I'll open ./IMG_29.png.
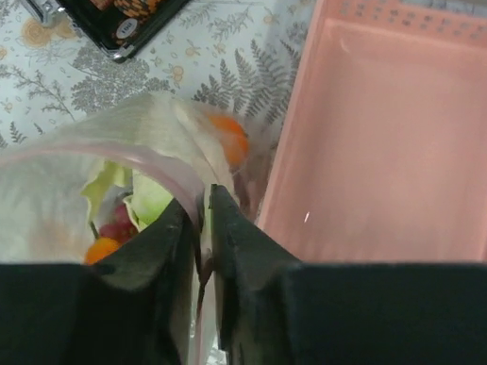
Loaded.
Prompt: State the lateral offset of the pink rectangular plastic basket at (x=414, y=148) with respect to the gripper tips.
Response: right: 7.9 in

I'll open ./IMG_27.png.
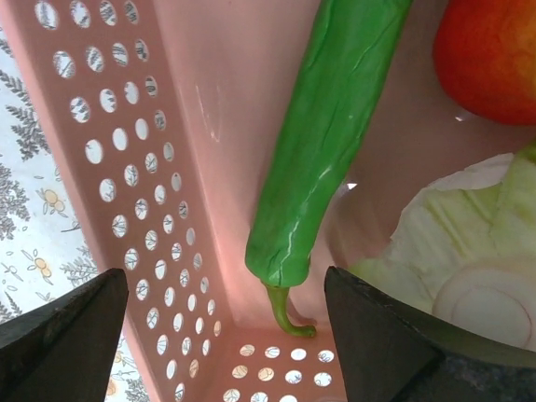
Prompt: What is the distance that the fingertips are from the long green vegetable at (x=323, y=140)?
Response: 2.5 in

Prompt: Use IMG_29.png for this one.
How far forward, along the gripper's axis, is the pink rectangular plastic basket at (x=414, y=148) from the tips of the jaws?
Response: 6.4 in

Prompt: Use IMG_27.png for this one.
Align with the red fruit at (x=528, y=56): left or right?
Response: right

